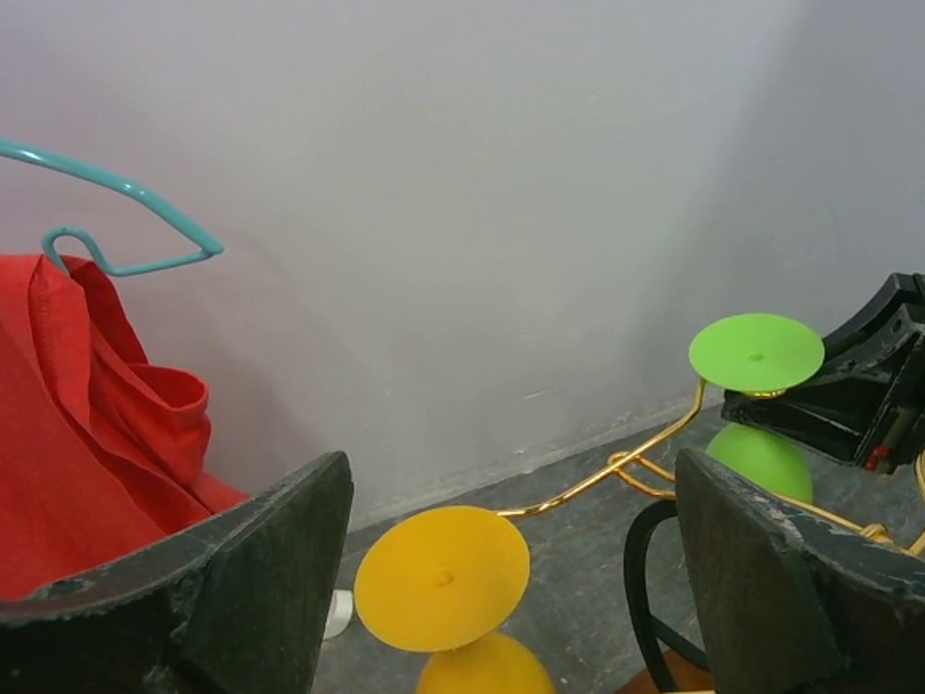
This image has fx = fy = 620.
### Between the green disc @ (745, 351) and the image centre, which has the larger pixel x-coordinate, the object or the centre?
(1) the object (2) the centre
1

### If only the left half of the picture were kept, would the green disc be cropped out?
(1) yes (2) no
1

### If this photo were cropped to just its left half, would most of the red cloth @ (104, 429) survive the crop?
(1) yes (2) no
1

